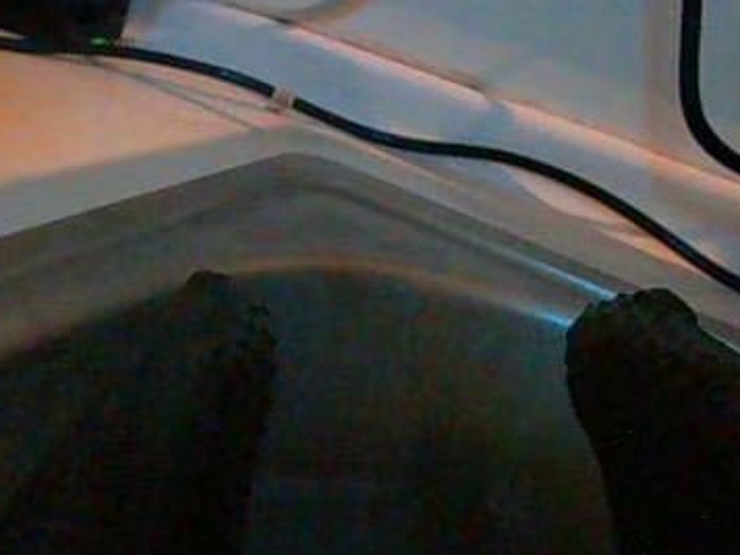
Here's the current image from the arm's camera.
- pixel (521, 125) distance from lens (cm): 36.8
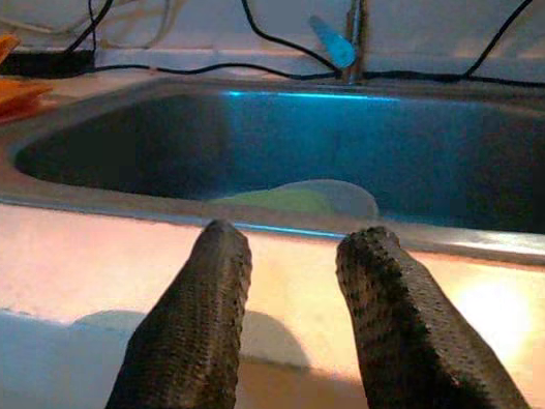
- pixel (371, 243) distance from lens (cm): 9.2
